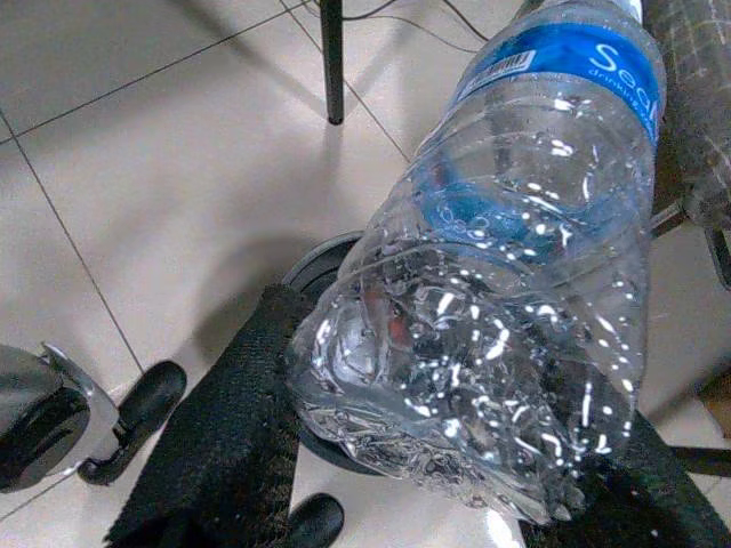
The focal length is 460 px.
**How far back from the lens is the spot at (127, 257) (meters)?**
0.713

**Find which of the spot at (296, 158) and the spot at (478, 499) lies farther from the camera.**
spot at (296, 158)

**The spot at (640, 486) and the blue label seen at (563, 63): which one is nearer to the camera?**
spot at (640, 486)

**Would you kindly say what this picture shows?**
It shows a clear plastic bottle with a blue label close to the camera, above a pale tiled floor.

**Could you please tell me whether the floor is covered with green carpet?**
No, it is pale tile.

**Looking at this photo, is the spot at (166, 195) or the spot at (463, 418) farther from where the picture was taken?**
spot at (166, 195)

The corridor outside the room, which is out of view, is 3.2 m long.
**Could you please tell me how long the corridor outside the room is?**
The corridor outside the room is 3.2 m long.

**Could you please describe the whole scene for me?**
A clear plastic bottle with a blue label is held up close to the camera, with dark gripper fingers reaching in from the bottom of the view. Below it is a floor of pale tiles with dark lines between them, with a dark round object partly hidden behind the bottle. A dark, thin leg and some cables can be seen near the top, and a grey and black object sits at the left edge.

